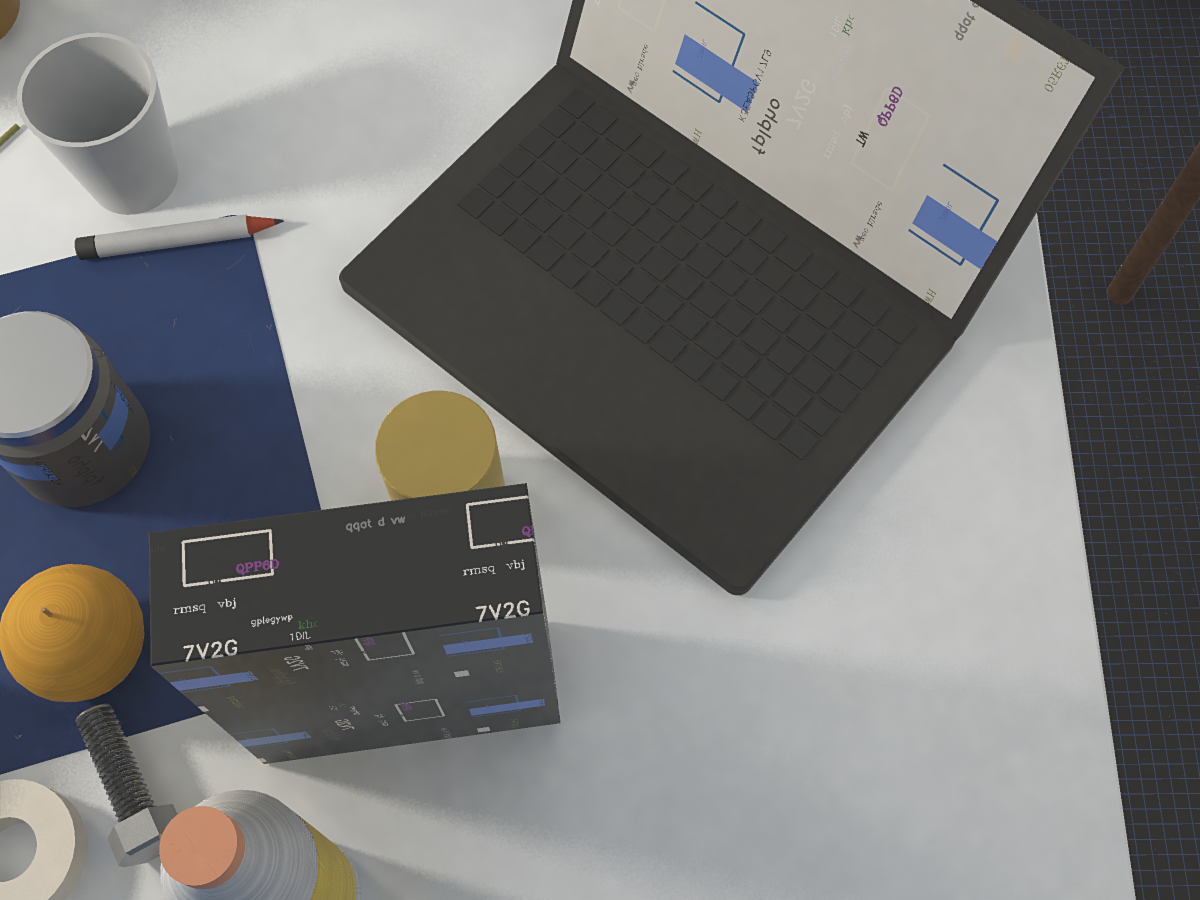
Tell me by how much the point at <893, 416> is farther from the camera than the bottle at pixel <251, 853>. Reply in plain English.
0.251 m farther.
Of the box at pixel <358, 623> and the marker at pixel <171, 236>, which has the smaller depth? Reply in plain English.
Should be the box.
Depth of the jar at pixel <65, 413> from the viewer? Reply in plain English.
The camera is 0.743 m from the jar at pixel <65, 413>.
